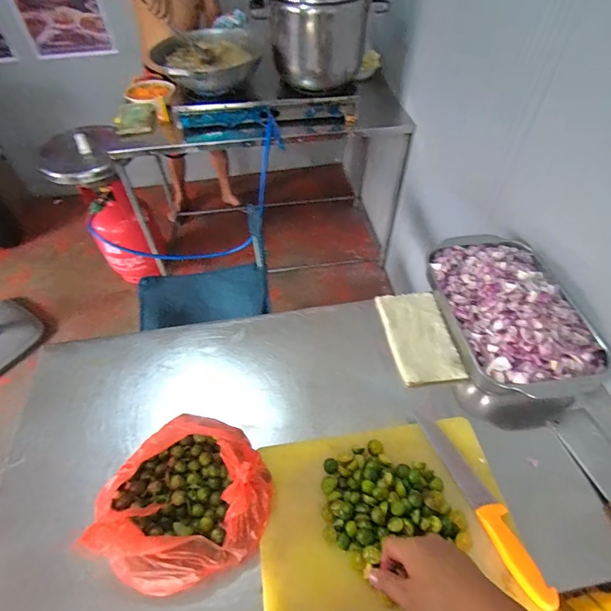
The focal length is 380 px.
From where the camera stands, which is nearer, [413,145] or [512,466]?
[512,466]

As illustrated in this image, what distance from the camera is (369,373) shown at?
803mm

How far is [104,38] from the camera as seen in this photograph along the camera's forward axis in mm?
1919

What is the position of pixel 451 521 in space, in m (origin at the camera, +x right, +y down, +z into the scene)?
(0.229, 0.339, 0.603)

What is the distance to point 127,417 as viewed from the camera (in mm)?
771

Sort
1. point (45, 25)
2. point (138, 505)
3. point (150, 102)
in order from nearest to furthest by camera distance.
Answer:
point (138, 505) → point (150, 102) → point (45, 25)

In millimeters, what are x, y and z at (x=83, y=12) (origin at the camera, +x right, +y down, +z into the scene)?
(-1033, -1363, 1784)

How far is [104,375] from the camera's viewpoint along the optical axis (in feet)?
2.722

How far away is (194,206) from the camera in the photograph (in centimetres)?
261.7

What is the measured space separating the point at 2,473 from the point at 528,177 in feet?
4.185

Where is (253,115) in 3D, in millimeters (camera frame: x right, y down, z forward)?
(-201, -728, 1468)

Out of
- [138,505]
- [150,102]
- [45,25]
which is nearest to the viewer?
[138,505]

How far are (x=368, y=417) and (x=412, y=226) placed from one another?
1.167 m

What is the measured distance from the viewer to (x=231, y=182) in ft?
7.958

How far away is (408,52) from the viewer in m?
1.448

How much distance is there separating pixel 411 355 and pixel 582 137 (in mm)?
568

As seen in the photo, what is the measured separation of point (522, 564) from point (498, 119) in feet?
3.205

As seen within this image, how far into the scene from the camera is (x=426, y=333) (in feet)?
2.863

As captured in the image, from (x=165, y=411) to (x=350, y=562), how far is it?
445mm

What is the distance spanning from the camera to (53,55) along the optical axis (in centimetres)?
189.3

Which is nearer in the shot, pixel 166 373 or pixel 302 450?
pixel 302 450

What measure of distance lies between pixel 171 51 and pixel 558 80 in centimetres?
127.1

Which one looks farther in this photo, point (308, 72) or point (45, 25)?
point (45, 25)
